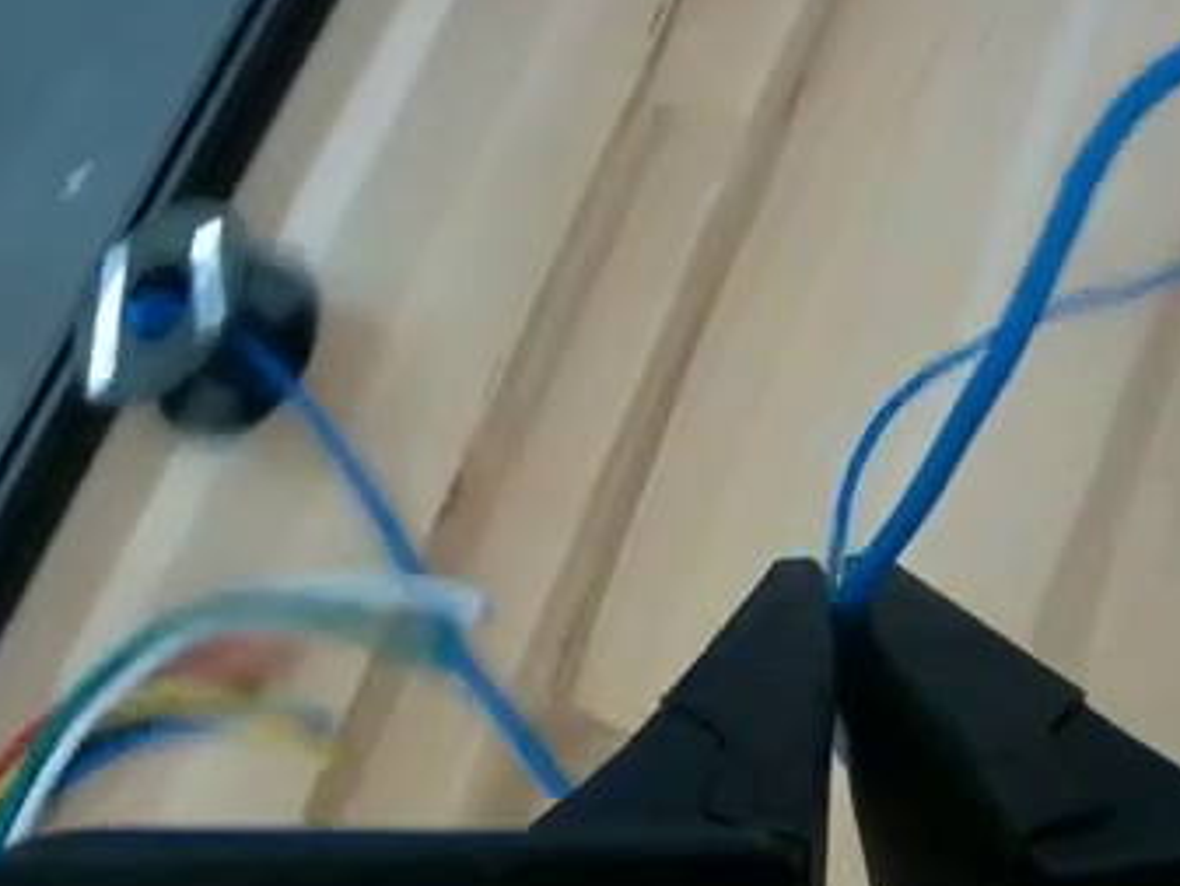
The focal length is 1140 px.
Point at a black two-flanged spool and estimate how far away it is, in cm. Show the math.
Position in the image: (201, 299)
Edge pixels: (96, 285), (310, 351)
Span in pixels = sqrt((310 - 96)**2 + (351 - 285)**2) = 224 px
Real span ~ 7.0 cm
Depth = focal length * real span / span in pixels = 1140 * 7.0 / 224 = 35.6 cm
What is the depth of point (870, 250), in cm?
30.7
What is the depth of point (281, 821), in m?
0.308
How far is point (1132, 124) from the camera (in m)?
0.293
